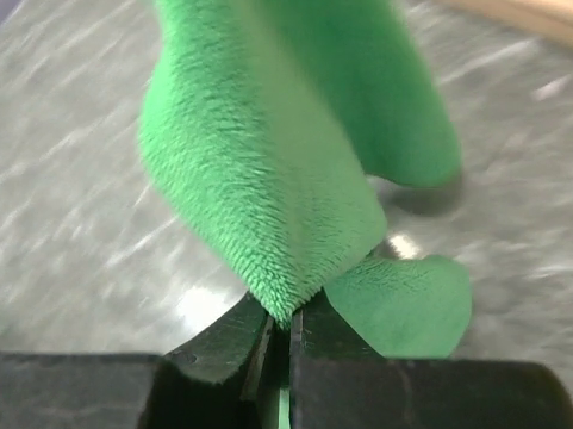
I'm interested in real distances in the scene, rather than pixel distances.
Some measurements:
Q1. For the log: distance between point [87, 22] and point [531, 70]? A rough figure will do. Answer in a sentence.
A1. A string stretched from point [87, 22] to point [531, 70] would measure 41 centimeters.

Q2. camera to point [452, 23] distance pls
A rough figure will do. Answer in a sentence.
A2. Along the camera's viewing axis, point [452, 23] is 35 centimeters out.

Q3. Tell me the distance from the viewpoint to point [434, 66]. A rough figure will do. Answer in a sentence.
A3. The z-distance from the camera to point [434, 66] is 34 centimeters.

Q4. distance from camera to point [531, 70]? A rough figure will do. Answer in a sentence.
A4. The range from the camera to point [531, 70] is 32 centimeters.

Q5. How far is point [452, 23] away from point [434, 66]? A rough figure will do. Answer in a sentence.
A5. Going straight from point [452, 23] to point [434, 66] covers 4 centimeters.

